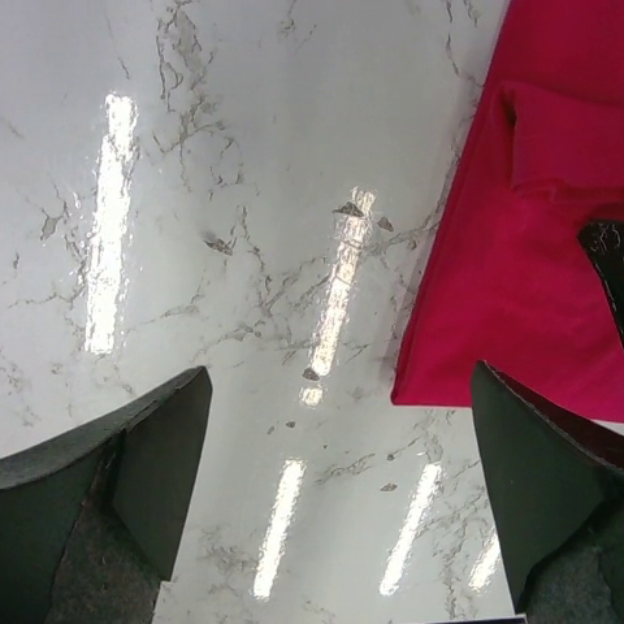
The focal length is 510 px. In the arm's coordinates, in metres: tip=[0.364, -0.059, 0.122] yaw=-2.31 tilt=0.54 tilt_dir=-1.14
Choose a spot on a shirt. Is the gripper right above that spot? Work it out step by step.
Shirt: pixel (571, 247)
Where the gripper would land: (288, 269)
Error right in the image: about 0.150 m
Error up in the image: about 0.005 m
Image right, in the arm's axes = (cos(yaw), sin(yaw)) = (cos(-2.31), sin(-2.31)) = (-0.674, -0.739)
Image up, in the arm's axes = (-sin(yaw), cos(yaw)) = (0.739, -0.674)
Move = error right * image right + error up * image up = 0.150 * (-0.674, -0.739) + 0.005 * (0.739, -0.674) = (-0.097, -0.114) m
Goal = tip + move = (0.364, -0.059) + (-0.097, -0.114) = (0.267, -0.173) m
Distance to move = sqrt((-0.097)^2 + (-0.114)^2) = 0.150 m
Lined up (within 0.02 m)? 0.150 >= 0.02, so no
